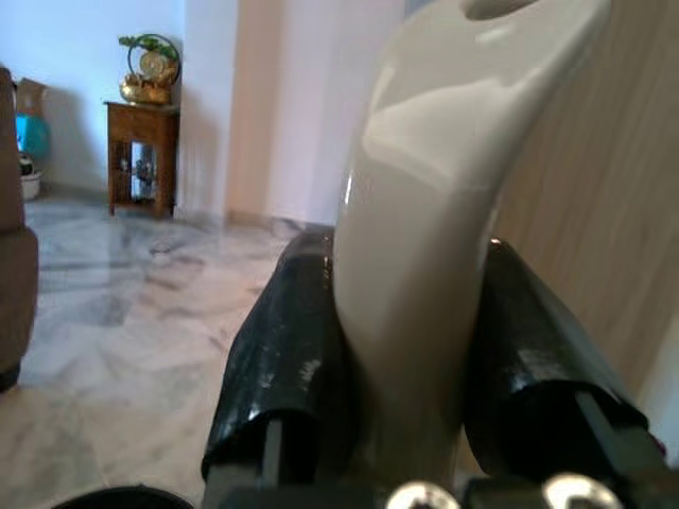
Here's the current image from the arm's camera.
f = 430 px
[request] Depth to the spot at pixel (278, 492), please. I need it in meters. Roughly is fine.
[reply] I'd say 0.08 m.
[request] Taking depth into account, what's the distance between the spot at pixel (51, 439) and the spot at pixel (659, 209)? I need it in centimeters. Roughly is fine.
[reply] 139 cm or so.
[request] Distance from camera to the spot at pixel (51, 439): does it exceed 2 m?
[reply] no
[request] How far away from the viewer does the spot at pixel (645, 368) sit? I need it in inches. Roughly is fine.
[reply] That's 37 in.
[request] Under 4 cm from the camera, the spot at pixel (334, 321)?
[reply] no
